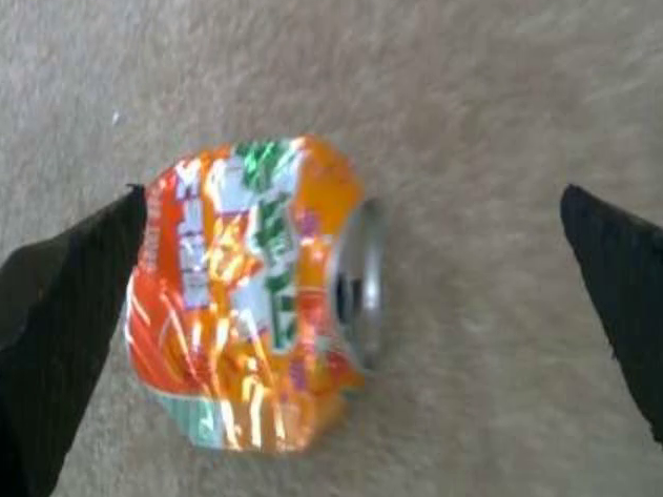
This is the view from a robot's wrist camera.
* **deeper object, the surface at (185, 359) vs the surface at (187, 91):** the surface at (187, 91)
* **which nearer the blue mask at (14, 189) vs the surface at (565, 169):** no blue mask in this image
